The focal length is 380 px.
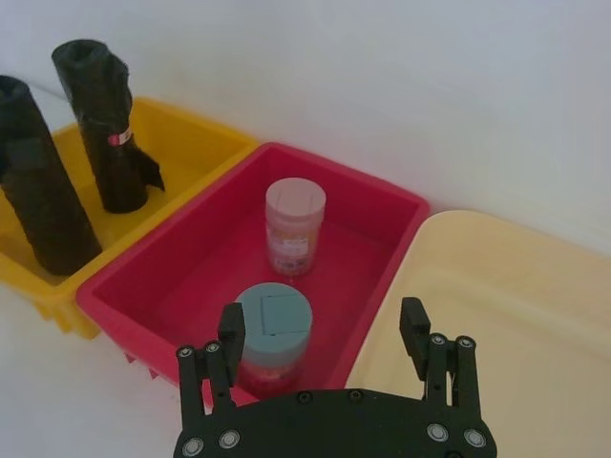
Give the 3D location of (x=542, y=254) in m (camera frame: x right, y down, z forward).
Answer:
(0.205, 0.022, 0.319)

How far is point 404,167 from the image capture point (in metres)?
0.352

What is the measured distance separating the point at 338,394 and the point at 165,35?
414mm

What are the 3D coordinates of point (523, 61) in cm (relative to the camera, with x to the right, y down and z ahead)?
(15.3, -11.6, 25.8)

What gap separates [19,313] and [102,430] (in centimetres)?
13.2

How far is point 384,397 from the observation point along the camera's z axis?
4.39 inches

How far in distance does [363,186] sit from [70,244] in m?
0.266

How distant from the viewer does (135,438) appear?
0.250 m

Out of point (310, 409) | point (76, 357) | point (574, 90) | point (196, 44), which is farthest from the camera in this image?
point (196, 44)

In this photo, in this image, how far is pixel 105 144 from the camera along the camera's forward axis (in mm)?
338

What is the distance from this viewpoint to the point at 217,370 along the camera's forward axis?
13.9 centimetres

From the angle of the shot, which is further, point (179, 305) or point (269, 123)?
point (269, 123)

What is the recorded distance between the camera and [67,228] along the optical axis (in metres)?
0.305

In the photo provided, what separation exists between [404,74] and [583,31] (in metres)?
0.116

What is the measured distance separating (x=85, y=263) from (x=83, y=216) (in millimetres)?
46

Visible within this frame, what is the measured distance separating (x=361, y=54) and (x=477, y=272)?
224mm

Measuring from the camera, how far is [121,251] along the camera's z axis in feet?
0.887

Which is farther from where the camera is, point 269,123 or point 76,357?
point 269,123

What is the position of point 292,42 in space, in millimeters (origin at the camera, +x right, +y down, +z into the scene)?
(-9, -166, 332)

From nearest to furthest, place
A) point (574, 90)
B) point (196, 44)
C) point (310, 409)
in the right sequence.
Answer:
point (310, 409) < point (574, 90) < point (196, 44)

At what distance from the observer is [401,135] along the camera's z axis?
334 millimetres

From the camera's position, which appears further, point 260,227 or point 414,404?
point 260,227

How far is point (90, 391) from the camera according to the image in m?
0.270
